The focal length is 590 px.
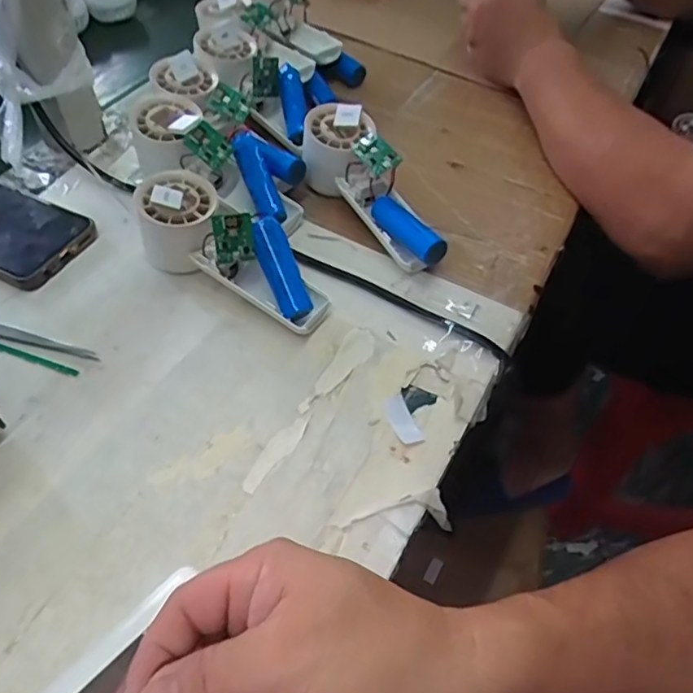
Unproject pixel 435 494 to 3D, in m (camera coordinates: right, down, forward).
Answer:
(0.052, 0.087, 0.345)

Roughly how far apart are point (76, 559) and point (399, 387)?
21.6 centimetres

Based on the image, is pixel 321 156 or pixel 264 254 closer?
pixel 264 254

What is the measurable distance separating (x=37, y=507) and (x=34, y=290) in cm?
17.3

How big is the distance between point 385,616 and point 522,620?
0.06 metres

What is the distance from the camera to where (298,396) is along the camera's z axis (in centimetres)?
38.2

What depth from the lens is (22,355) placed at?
1.271 feet

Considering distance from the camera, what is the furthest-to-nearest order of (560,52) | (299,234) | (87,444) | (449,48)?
(449,48)
(560,52)
(299,234)
(87,444)

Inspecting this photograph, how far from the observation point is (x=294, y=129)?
0.52 m

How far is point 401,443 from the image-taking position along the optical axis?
36.3 centimetres

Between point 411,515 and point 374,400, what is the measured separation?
0.260 ft

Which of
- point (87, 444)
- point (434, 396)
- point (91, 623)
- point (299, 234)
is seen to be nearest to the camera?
point (91, 623)

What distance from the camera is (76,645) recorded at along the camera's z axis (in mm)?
285

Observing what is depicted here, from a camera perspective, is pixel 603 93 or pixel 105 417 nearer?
pixel 105 417

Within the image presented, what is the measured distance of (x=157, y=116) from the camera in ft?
1.56

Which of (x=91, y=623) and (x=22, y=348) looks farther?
(x=22, y=348)

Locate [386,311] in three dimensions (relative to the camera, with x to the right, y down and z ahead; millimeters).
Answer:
(29, -25, 426)

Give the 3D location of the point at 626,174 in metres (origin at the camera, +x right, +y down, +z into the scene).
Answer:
(0.211, -0.130, 0.453)

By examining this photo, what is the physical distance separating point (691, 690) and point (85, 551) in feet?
0.98

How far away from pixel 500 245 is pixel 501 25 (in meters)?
0.24

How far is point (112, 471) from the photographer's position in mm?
341

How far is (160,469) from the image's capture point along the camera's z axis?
344 millimetres

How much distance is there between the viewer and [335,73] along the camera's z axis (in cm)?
60.7
